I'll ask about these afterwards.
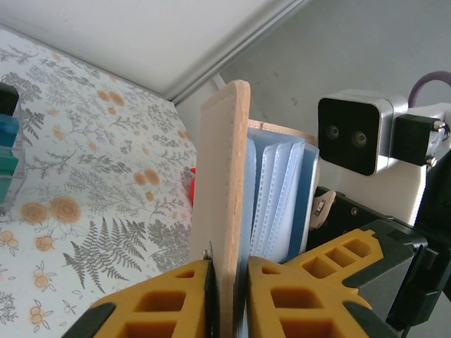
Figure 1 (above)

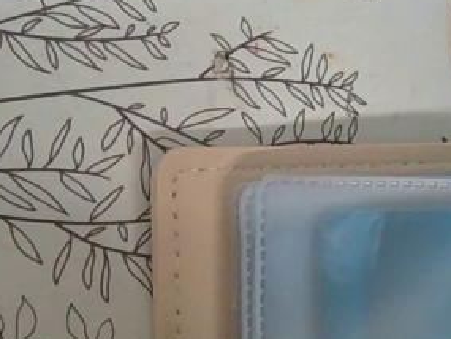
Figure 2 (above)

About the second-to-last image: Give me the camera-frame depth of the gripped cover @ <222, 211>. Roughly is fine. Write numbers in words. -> Three inches.
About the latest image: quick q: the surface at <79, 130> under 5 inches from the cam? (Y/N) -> Y.
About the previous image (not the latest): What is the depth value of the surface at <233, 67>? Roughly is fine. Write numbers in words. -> Thirty-five inches.
